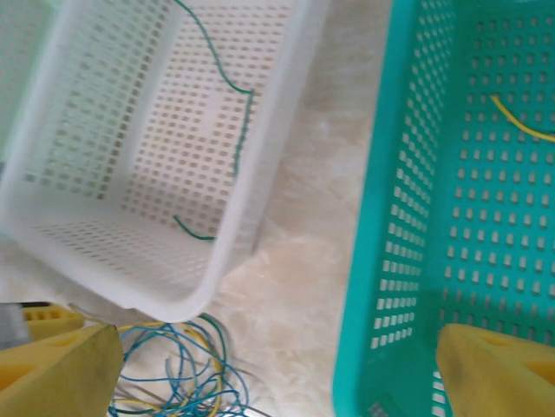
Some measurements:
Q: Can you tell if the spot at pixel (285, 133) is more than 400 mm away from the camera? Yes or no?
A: No
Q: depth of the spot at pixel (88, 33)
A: Around 339 mm
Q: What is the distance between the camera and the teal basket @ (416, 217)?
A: Around 227 mm
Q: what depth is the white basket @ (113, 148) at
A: Around 381 mm
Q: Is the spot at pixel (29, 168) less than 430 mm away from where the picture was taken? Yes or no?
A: Yes
